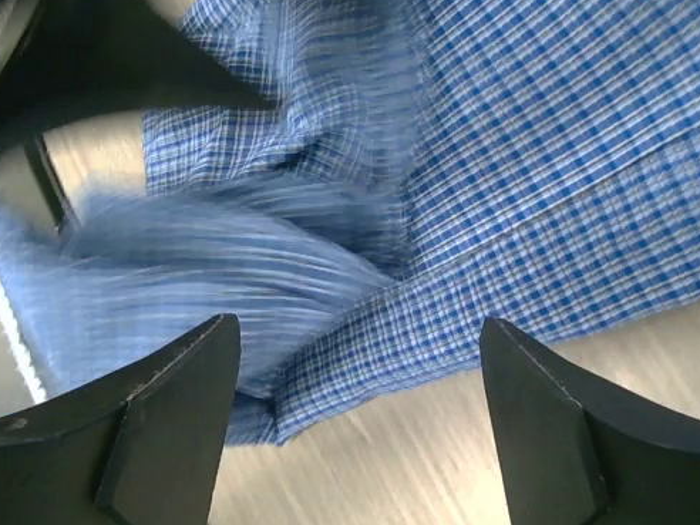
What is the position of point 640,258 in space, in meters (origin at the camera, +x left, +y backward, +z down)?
(-0.112, -0.210, -0.002)

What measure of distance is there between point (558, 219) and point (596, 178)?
0.070ft

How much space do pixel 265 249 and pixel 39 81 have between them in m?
0.113

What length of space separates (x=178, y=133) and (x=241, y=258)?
96 millimetres

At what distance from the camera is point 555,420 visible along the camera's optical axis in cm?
8.9

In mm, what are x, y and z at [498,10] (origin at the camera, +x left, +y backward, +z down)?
(-59, -218, -100)

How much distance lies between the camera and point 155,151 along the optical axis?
31.0 centimetres

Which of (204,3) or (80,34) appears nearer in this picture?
(80,34)

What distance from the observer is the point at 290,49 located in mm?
249

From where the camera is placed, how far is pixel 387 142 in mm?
247

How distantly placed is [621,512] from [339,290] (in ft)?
0.635

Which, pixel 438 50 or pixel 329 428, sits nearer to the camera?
pixel 438 50

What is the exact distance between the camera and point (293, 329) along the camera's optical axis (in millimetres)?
265

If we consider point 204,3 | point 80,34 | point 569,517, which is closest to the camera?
point 569,517

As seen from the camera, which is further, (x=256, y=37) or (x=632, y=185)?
(x=256, y=37)

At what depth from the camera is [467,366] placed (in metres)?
0.256

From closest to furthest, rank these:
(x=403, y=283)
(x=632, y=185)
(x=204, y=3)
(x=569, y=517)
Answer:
(x=569, y=517) → (x=632, y=185) → (x=403, y=283) → (x=204, y=3)

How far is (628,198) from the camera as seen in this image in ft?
0.687

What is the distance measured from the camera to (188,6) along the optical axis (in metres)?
0.332

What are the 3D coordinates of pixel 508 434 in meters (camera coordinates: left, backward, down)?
(-0.034, -0.119, 0.037)

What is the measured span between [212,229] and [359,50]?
0.329 feet

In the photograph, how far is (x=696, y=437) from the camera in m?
0.068

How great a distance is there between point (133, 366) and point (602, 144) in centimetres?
18.5
